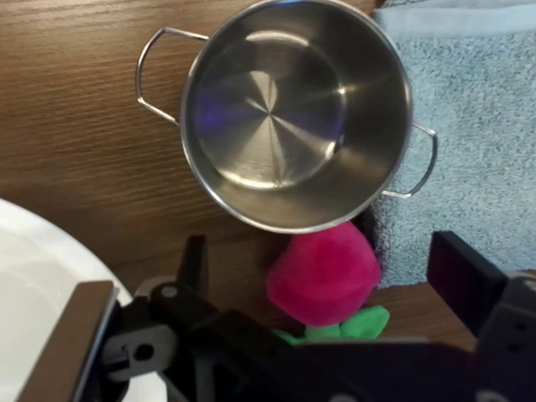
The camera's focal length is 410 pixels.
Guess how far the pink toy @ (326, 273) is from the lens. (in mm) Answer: 215 mm from the camera.
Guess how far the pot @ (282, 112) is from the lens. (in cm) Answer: The pot @ (282, 112) sits about 22.8 cm away.
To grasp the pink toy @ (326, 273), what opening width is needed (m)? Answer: 0.055 m, roughly.
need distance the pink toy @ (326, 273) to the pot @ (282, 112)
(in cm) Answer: I get 9.1 cm.
